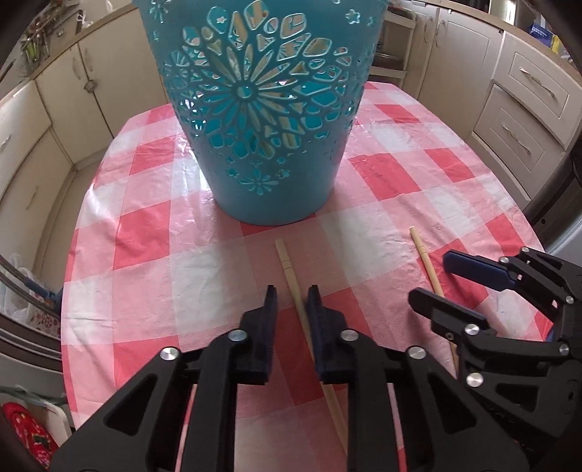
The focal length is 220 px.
| far object point <355, 238> vs point <347, 319> | Point <355, 238> |
| point <441, 215> distance from viewpoint | 16.2 centimetres |
| real distance point <347, 319> to point <441, 215> | 12.5 centimetres |
| nearest pick (point <434, 152>, point <293, 281>) | Point <293, 281> |
